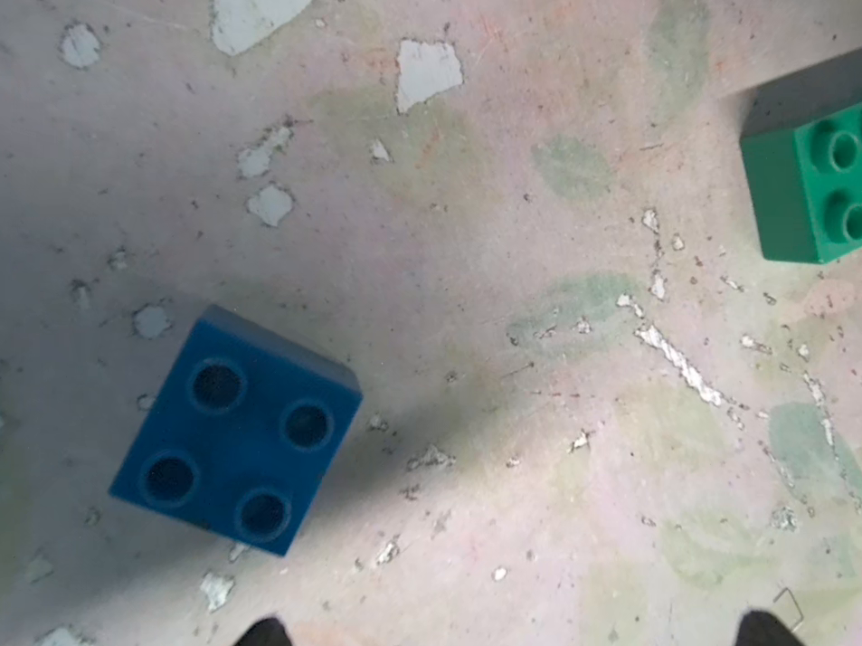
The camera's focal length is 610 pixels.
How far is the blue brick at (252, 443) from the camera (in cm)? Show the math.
True size: about 3.1 cm
Opposite edges: (157, 396), (322, 477)
Apparent size = sqrt((322 - 157)^2 + (477 - 396)^2) = 184 px
Depth = focal length * true size / apparent size = 610 * 3.1 / 184 = 10.3 cm
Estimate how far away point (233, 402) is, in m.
0.102
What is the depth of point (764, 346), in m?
0.165
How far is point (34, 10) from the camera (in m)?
0.105
